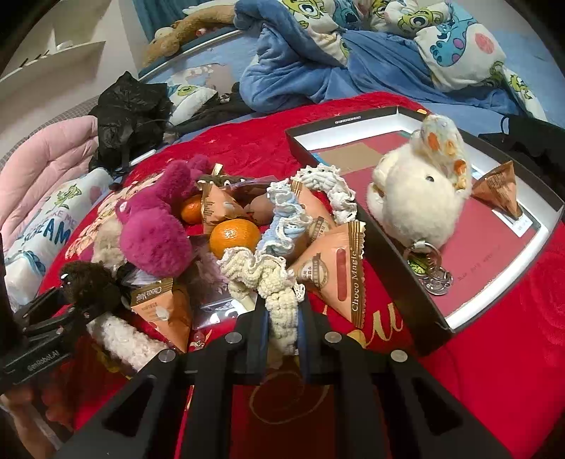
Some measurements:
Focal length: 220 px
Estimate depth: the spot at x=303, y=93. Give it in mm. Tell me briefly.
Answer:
From the viewpoint of this photo, the spot at x=303, y=93 is 612 millimetres away.
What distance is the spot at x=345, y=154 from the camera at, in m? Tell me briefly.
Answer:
From the viewpoint of this photo, the spot at x=345, y=154 is 0.255 metres away.
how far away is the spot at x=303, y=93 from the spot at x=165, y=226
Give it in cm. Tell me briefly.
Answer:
The estimated distance from the spot at x=303, y=93 to the spot at x=165, y=226 is 70.9 centimetres.
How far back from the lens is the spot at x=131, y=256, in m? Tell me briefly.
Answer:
The spot at x=131, y=256 is at a depth of 0.119 metres.
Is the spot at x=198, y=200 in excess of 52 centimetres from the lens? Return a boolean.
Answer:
False
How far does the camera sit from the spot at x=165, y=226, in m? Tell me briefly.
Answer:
In this image, the depth of the spot at x=165, y=226 is roughly 0.114 metres.
